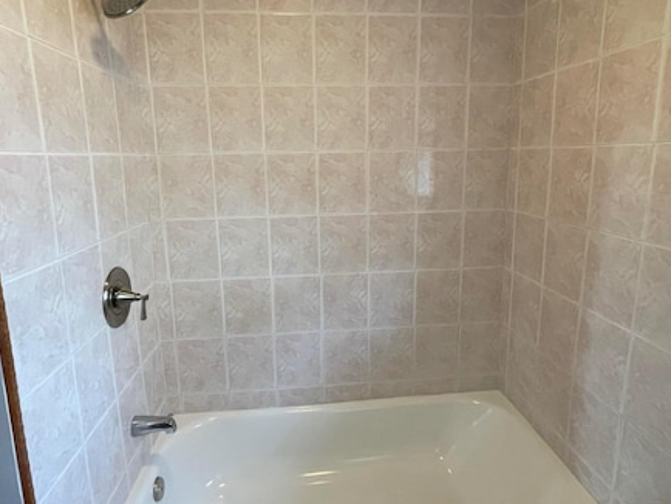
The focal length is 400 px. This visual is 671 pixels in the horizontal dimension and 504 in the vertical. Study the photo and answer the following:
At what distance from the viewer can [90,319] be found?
0.99 meters

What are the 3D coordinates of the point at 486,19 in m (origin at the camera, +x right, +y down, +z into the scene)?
(0.52, -0.81, 1.36)

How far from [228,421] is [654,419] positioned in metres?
1.33

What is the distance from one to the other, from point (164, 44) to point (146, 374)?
1089 millimetres

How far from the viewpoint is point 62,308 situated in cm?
86

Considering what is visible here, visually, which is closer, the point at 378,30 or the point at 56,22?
the point at 56,22

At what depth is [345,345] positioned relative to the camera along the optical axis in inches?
62.7

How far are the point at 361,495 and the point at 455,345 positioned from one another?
668 millimetres

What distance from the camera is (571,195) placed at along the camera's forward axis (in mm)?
1152

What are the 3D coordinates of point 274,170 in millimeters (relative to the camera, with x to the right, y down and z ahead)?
(-215, -290, 1406)

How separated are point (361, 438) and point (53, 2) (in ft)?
5.52

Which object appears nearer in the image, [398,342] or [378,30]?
[378,30]

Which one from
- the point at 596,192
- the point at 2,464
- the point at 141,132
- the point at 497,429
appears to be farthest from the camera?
the point at 497,429

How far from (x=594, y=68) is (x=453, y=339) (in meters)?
1.04

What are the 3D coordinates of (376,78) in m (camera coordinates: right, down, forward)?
(0.14, -0.61, 1.37)

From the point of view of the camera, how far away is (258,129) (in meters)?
1.37

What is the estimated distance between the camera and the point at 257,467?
1634 millimetres

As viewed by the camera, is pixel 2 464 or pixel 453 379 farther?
pixel 453 379

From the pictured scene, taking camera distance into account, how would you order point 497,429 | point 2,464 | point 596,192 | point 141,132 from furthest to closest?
1. point 497,429
2. point 141,132
3. point 596,192
4. point 2,464

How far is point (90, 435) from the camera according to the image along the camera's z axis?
99cm

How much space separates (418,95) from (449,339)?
945 mm

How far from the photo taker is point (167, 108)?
1.33 m

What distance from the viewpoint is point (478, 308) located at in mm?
1611
